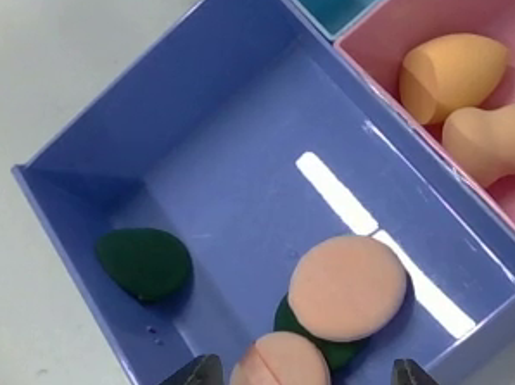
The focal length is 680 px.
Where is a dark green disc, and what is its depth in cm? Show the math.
Pixel: (147, 261)
Edge pixels: (117, 230), (178, 291)
Size in the image = √((178 − 117)² + (291 − 230)²) = 86 px
Real size ≈ 4.9 cm
Depth = focal length × real size / size in the image = 680 × 4.9 / 86 = 38.7 cm
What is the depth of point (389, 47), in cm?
33.4
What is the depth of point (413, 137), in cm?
29.3
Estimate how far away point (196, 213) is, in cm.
39.8
